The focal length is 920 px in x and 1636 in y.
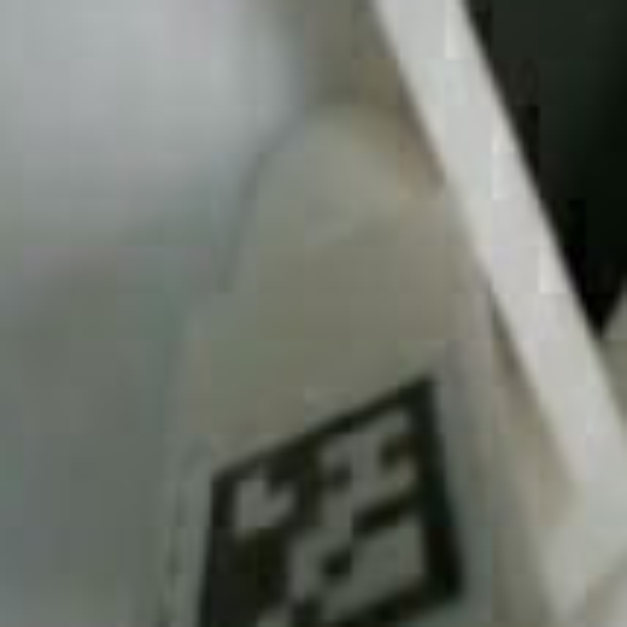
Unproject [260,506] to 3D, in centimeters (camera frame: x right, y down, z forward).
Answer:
(-0.4, 0.9, 7.8)

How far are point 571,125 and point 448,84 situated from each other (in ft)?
0.105

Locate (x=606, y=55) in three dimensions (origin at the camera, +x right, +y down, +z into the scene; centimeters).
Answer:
(3.8, -1.9, 12.1)

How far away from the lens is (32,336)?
130 millimetres

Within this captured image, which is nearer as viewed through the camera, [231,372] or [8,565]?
[231,372]

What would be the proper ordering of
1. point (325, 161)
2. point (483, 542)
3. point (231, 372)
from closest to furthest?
point (483, 542) → point (231, 372) → point (325, 161)

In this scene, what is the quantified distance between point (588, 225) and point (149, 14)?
0.198ft

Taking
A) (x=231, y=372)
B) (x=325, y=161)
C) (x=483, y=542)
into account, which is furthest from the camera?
(x=325, y=161)

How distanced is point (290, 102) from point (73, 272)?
3.3 centimetres

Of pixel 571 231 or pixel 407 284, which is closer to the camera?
pixel 407 284

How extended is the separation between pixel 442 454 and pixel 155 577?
0.025 meters

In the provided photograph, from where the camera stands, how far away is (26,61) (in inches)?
4.80

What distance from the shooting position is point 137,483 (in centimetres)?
13.5

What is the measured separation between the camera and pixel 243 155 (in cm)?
12.4

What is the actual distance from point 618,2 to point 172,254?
0.200ft

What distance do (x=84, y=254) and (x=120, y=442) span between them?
0.054 ft

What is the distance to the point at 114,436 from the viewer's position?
13.3cm

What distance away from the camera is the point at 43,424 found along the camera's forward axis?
13.3 centimetres

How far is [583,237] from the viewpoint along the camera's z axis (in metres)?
0.126

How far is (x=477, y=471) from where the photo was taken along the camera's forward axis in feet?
0.229

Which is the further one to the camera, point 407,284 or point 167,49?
point 167,49

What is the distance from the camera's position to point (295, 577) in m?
0.070

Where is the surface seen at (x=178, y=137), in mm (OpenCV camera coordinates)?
(-18, -13, 124)
